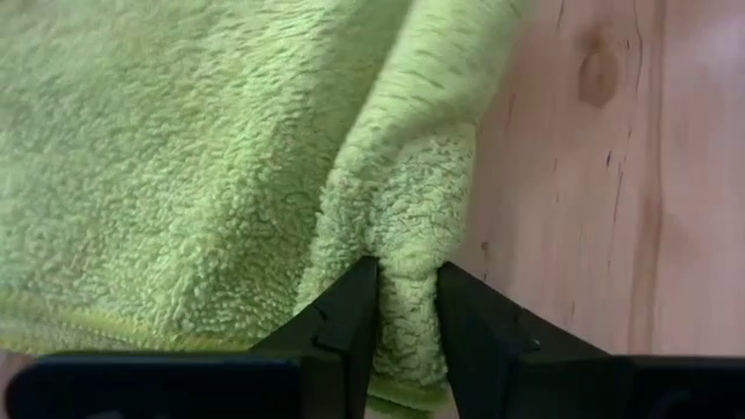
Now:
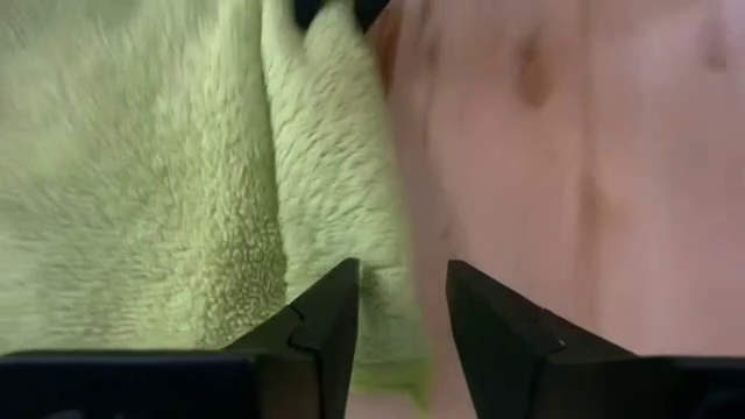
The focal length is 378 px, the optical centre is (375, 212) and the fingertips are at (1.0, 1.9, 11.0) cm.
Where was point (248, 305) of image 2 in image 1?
[239, 287]
